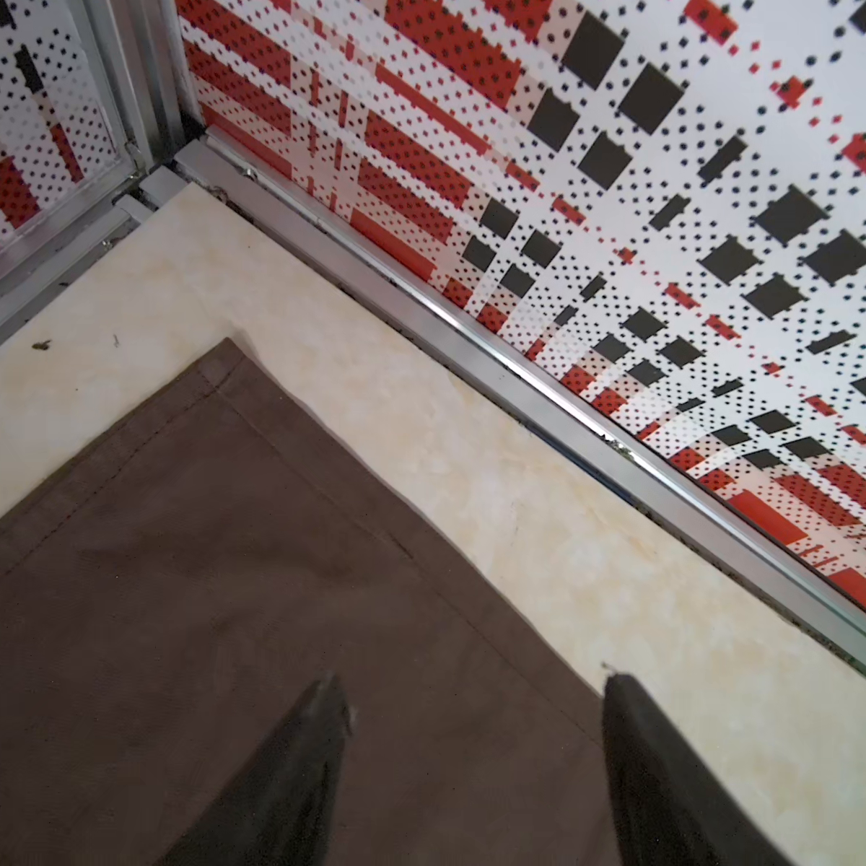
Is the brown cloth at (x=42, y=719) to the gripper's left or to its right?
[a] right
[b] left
[b]
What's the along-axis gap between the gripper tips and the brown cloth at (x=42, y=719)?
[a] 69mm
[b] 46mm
[a]
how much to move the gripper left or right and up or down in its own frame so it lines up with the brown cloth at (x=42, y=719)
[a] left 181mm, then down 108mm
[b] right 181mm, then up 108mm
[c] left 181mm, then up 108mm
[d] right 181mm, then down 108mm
[a]
